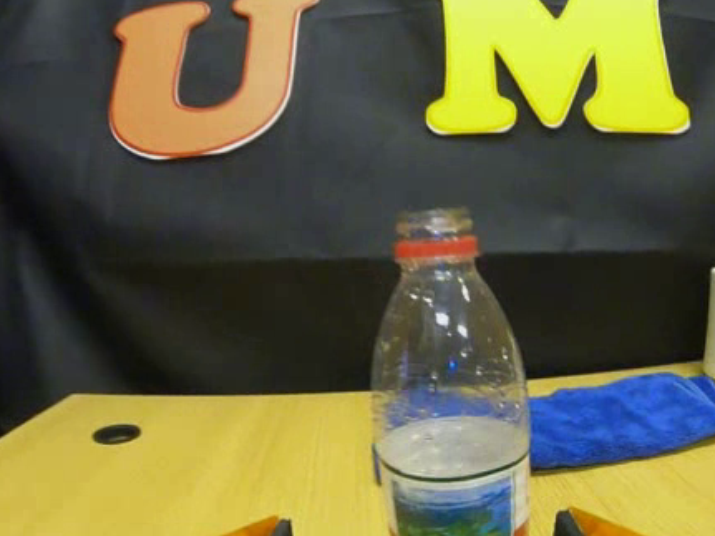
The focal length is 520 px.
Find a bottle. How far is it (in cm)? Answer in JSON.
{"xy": [445, 377], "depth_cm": 15.9}
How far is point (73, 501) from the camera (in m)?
0.273
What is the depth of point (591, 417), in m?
0.383
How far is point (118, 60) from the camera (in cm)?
52.0
